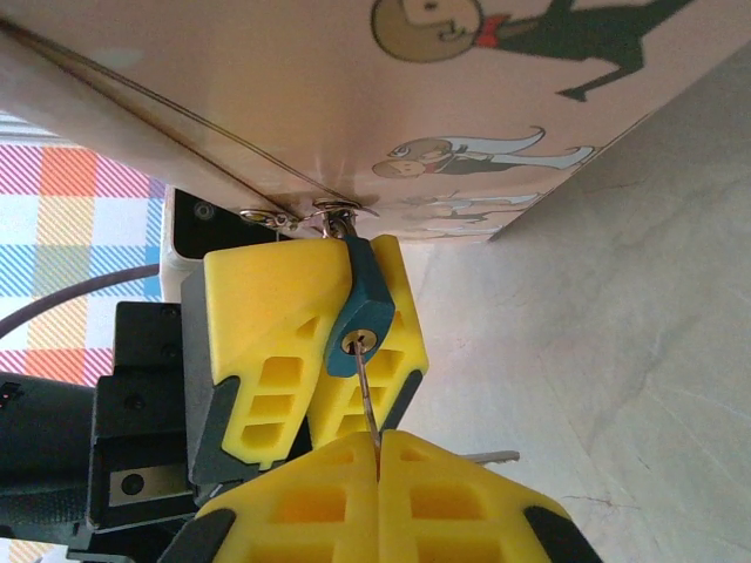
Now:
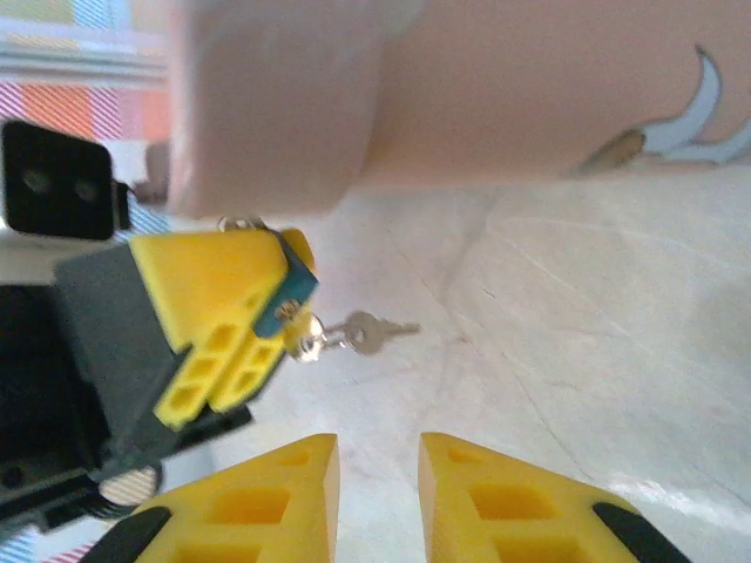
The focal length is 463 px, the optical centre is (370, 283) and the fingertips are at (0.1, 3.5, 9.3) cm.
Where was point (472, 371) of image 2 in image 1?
[616, 544]
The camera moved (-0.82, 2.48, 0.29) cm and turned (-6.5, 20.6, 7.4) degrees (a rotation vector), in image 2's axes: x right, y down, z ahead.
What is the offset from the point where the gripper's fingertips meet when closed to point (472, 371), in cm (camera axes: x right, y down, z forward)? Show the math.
Same point in image 1: (616, 544)
Lens distortion: small
With the camera's turn undone = (616, 544) rotated by (6.5, -20.6, -7.4) degrees = (446, 435)
Parallax in y = 435 − 371 = 64 px
Pixels from centre = 435 − 283 = 152 px
Depth = (focal length × move down − pixels from centre × move ahead) / parallax = (463 × 2.48 − 152 × 0.29) / 64 = (1148.24 − 44.08) / 64 = 1104.16 / 64 = 17.3 cm
Right of the camera = (x − centre x) × depth / focal length = (472 − 370) × 17.3 / 463 = 3.8 cm
Down from the camera = (y − centre y) × depth / focal length = (371 − 283) × 17.3 / 463 = 3.3 cm
From the fingertips = (right, down, depth) − fingertips = (3.8, 3.3, 17.3) − (0.1, 3.5, 9.3) = (3.7, -0.2, 8.0) cm
Between the fingers? no
